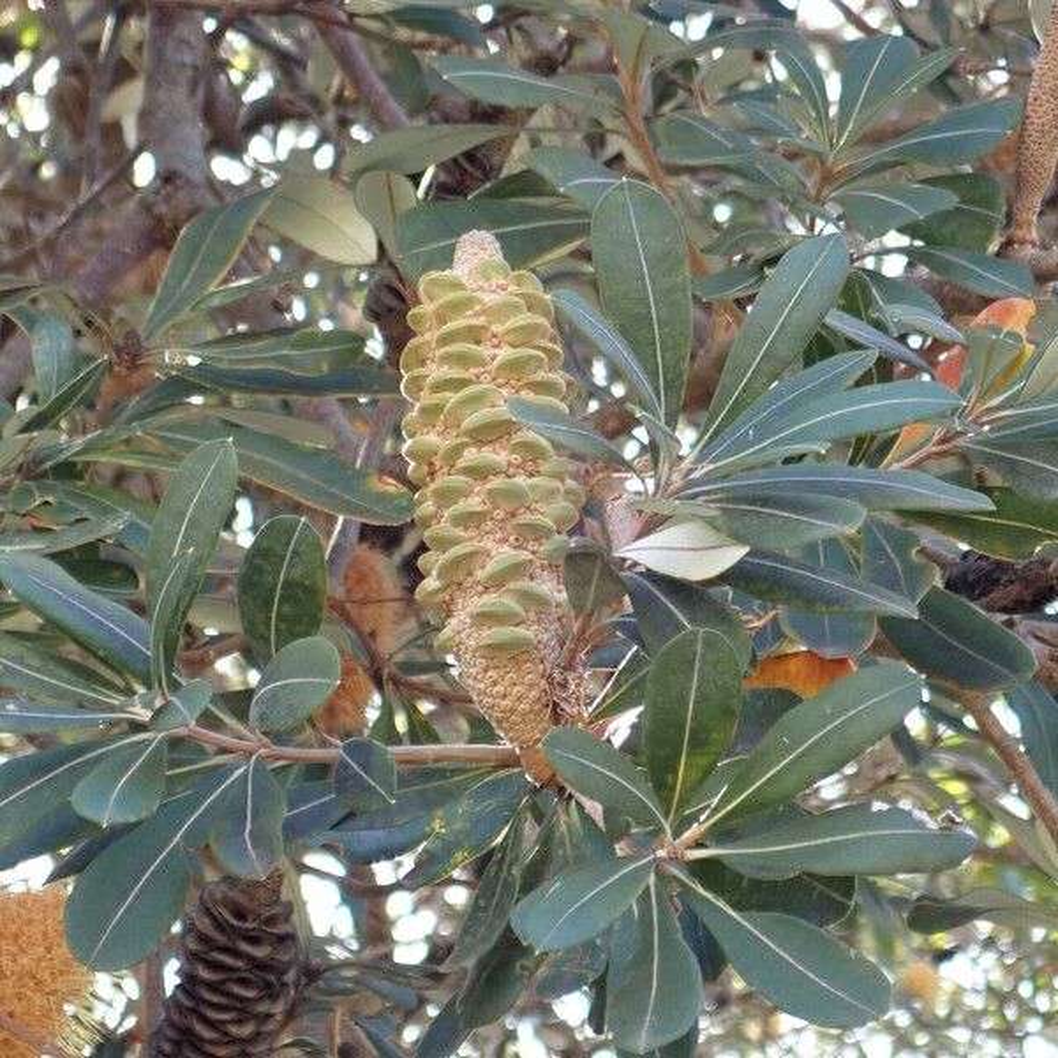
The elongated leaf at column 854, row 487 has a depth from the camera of 813 mm.
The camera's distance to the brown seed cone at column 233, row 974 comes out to 1047 mm.
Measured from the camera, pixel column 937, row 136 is 1088 mm away.
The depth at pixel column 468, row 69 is 1025 mm.
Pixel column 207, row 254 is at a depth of 1132 mm.
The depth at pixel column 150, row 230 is 1370 mm.
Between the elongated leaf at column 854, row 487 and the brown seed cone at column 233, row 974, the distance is 357 mm.
